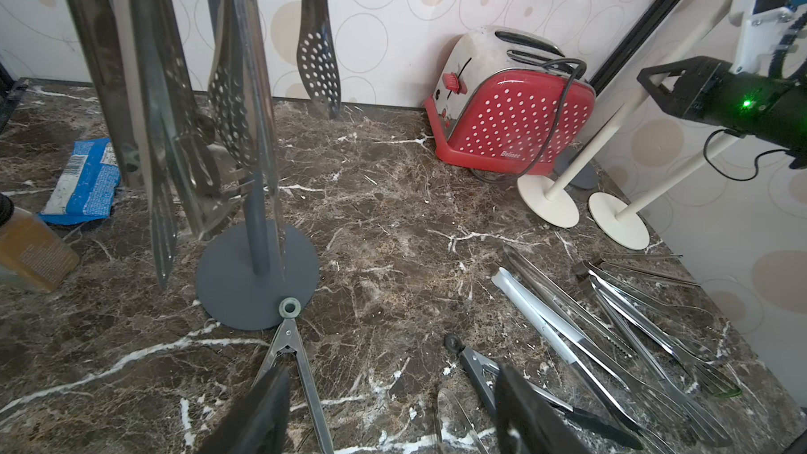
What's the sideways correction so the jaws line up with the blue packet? 0.361 meters to the left
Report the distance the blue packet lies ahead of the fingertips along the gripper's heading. 0.255 meters
